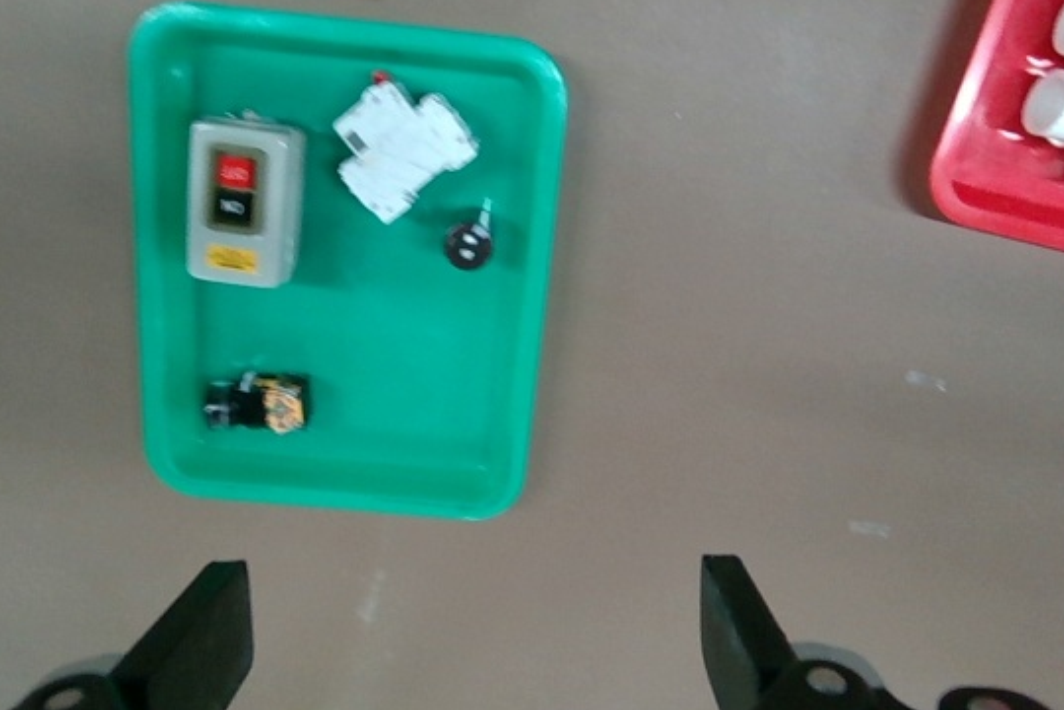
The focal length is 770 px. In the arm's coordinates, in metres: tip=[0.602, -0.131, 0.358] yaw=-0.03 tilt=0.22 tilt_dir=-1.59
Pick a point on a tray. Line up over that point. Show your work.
Tray: pixel (418, 352)
Where the gripper would land: (510, 210)
Offset right in the picture ≈ -0.067 m
Offset up in the picture ≈ -0.100 m
Picture right, in the arm's axes = (cos(yaw), sin(yaw)) = (cos(-0.03), sin(-0.03)) = (1.000, -0.030)
Picture up, in the arm's axes = (-sin(yaw), cos(yaw)) = (0.030, 1.000)
Move = offset right * picture right + offset up * picture up = -0.067 * (1.000, -0.030) + (-0.100) * (0.030, 1.000) = (-0.070, -0.098) m
Goal = tip + move = (0.602, -0.131) + (-0.070, -0.098) = (0.532, -0.229) m
Length of the move = sqrt((-0.070)^2 + (-0.098)^2) = 0.120 m
Lined up before the move (within 0.02 m)? 0.120 >= 0.02, so no
